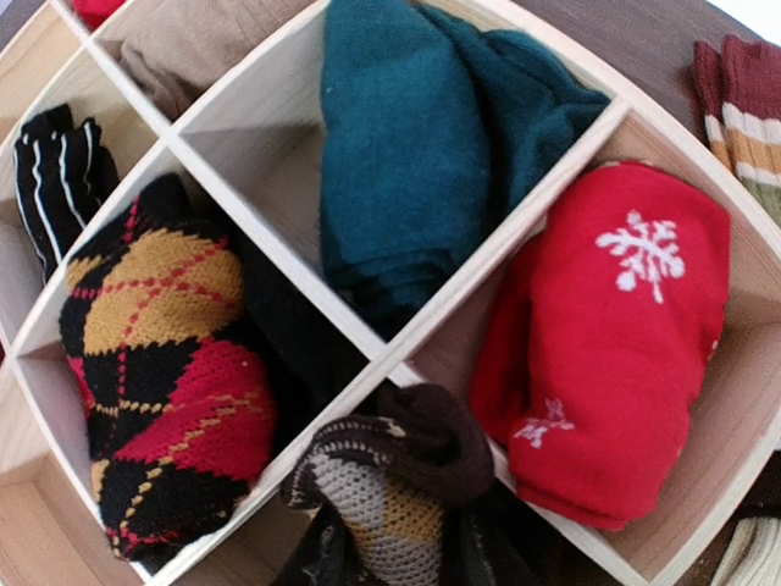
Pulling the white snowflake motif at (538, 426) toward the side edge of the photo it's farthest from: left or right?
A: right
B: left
B
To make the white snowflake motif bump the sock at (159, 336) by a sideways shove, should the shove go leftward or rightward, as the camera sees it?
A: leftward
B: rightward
A
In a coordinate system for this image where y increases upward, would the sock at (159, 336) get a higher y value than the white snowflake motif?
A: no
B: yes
B
